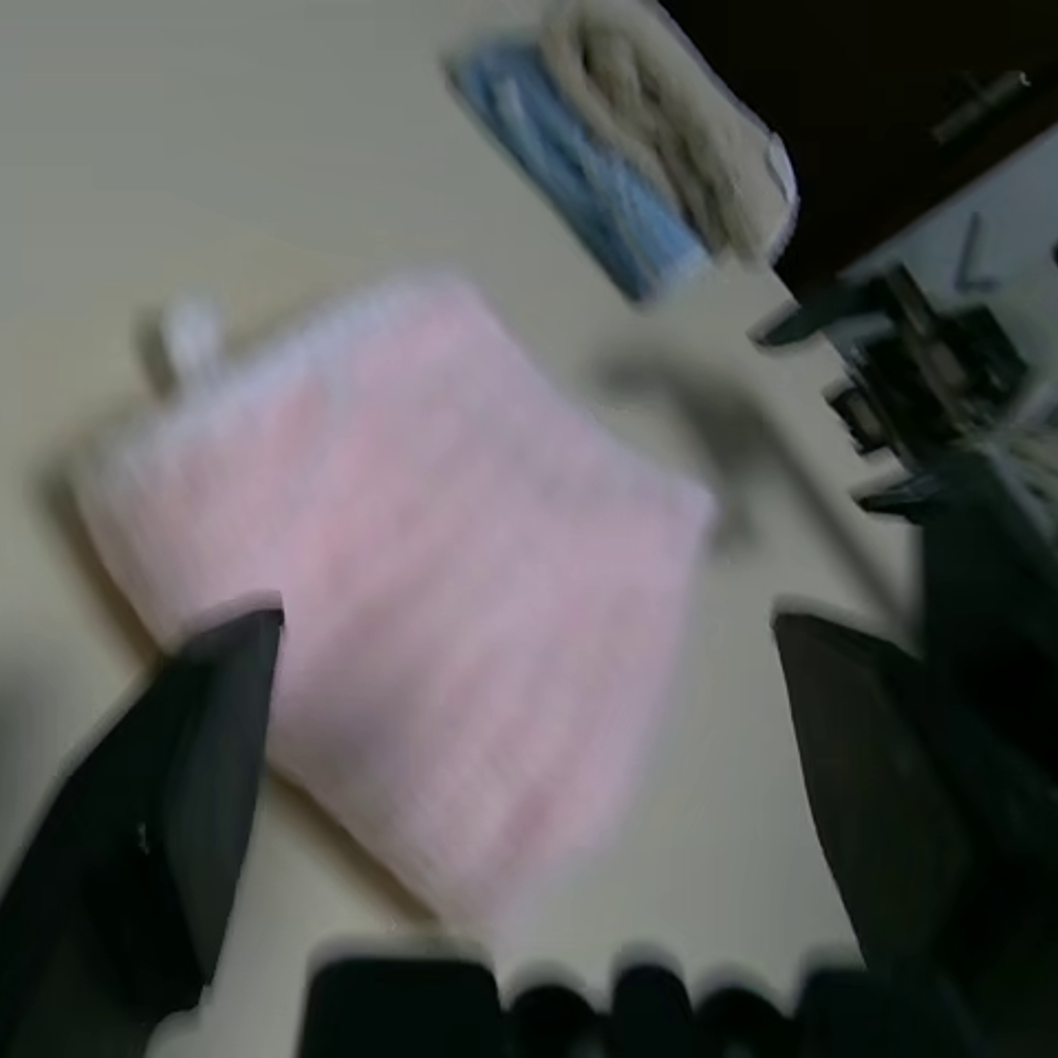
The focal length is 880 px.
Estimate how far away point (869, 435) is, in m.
0.378
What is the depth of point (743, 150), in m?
0.462
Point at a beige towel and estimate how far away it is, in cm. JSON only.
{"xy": [633, 78], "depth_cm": 43.7}
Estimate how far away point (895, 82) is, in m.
1.662
